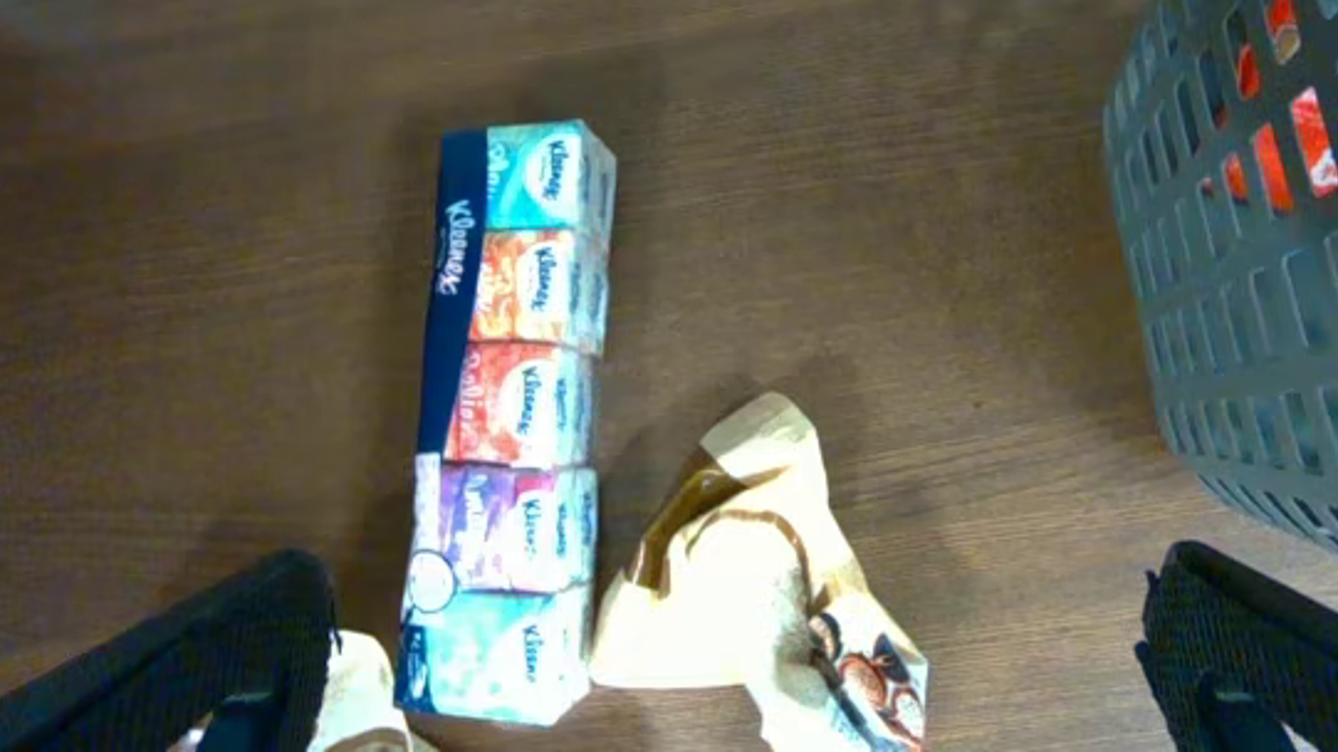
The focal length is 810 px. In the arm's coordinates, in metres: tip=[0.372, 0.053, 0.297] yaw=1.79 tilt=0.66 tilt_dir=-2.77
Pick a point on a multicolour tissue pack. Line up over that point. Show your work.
Multicolour tissue pack: pixel (493, 666)
Going straight down, the gripper lands at: (830, 502)
Gap right in the image ≈ -0.141 m
Gap up in the image ≈ -0.069 m
Image right, in the arm's axes = (cos(yaw), sin(yaw)) = (cos(1.79), sin(1.79)) = (-0.217, 0.976)
Image up, in the arm's axes = (-sin(yaw), cos(yaw)) = (-0.976, -0.217)
Move = gap right * image right + gap up * image up = -0.141 * (-0.217, 0.976) + (-0.069) * (-0.976, -0.217) = (0.098, -0.123) m
Target = tip + move = (0.372, 0.053) + (0.098, -0.123) = (0.470, -0.070) m
Length of the move = sqrt(0.098^2 + (-0.123)^2) = 0.157 m
Lined up already (within 0.02 m)? 0.157 >= 0.02, so no
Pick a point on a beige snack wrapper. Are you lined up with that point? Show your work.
Beige snack wrapper: pixel (740, 604)
Going straight down, the gripper lands at: (830, 502)
Gap right in the image ≈ -0.039 m
Gap up in the image ≈ -0.043 m
Image right, in the arm's axes = (cos(yaw), sin(yaw)) = (cos(1.79), sin(1.79)) = (-0.217, 0.976)
Image up, in the arm's axes = (-sin(yaw), cos(yaw)) = (-0.976, -0.217)
Move = gap right * image right + gap up * image up = -0.039 * (-0.217, 0.976) + (-0.043) * (-0.976, -0.217) = (0.050, -0.029) m
Target = tip + move = (0.372, 0.053) + (0.050, -0.029) = (0.422, 0.024) m
Length of the move = sqrt(0.050^2 + (-0.029)^2) = 0.058 m
Lined up (within 0.02 m)? 0.058 >= 0.02, so no
